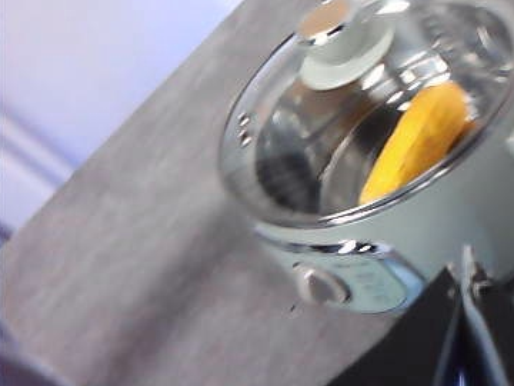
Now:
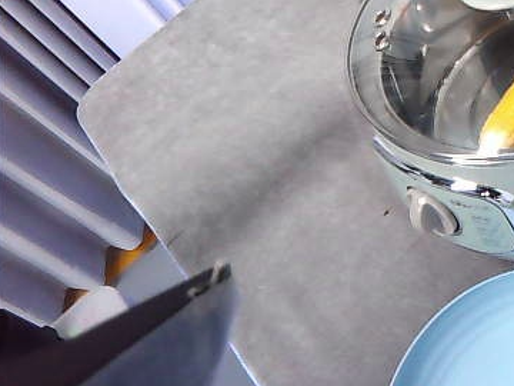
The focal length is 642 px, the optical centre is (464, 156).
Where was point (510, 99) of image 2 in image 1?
[380, 167]
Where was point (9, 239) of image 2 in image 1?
out of view
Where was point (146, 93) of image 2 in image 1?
[43, 257]
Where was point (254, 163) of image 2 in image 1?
[158, 296]
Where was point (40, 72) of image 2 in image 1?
out of view
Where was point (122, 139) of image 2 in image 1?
[22, 307]
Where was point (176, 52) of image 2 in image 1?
[71, 211]
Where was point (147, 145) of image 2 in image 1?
[49, 306]
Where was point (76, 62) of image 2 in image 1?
out of view
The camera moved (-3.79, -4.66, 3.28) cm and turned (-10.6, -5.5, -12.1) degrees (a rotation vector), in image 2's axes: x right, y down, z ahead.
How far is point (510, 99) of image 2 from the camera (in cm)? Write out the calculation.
Same point in image 1: (380, 167)
Lens distortion: small
Without the rotation = (380, 167) rotated by (10.6, 5.5, 12.1) degrees = (453, 37)
Parallax in y = 37 - 99 = -62 px
Pixels from centre = 37 - 156 = -119 px
Depth = (focal length * move down - pixels from centre * move ahead) / parallax = (642 * (-4.66) - (-119) * 3.28) / (-62) = (-2991.72 - (-390.32)) / (-62) = -2601.4 / (-62) = 42.0 cm
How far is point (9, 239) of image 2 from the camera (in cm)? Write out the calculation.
Same point in image 1: out of view, so can't triangulate
Depth ≈ 139.0 cm
